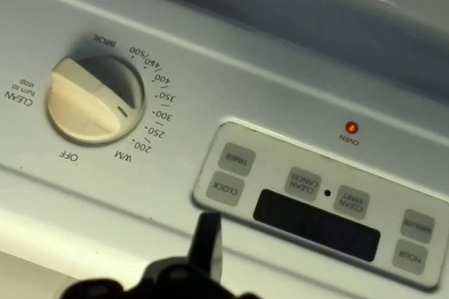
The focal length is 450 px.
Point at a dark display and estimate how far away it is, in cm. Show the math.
Pixel: (317, 225)
Opposite edges: (257, 203), (377, 247)
Size in the image = sqrt((377 - 257)^2 + (247 - 203)^2) = 128 px
Real size: about 7.1 cm
Distance from the camera = focal length * real size / size in the image = 450 * 7.1 / 128 = 25.0 cm
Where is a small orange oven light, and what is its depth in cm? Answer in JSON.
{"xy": [351, 127], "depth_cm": 26.9}
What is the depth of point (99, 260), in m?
0.241
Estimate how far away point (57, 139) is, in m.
0.246
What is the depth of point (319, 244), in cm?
25.0
